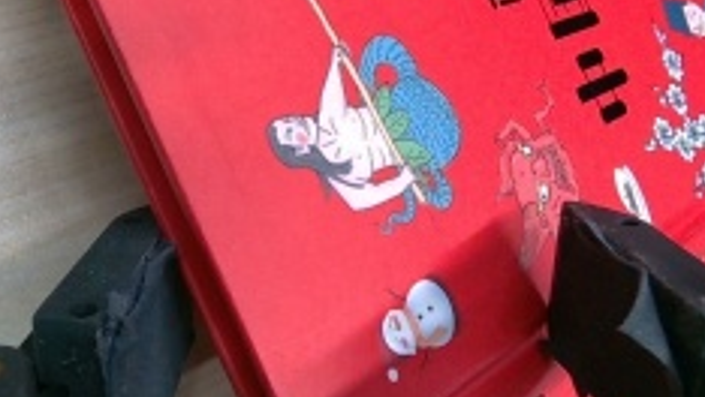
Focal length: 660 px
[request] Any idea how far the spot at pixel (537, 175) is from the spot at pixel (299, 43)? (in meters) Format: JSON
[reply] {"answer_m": 0.052}
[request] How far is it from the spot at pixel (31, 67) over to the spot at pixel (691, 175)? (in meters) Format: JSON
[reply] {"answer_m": 0.148}
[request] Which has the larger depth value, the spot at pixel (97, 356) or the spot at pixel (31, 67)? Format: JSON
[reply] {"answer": "spot at pixel (31, 67)"}
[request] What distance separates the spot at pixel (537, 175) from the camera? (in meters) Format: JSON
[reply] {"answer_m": 0.121}
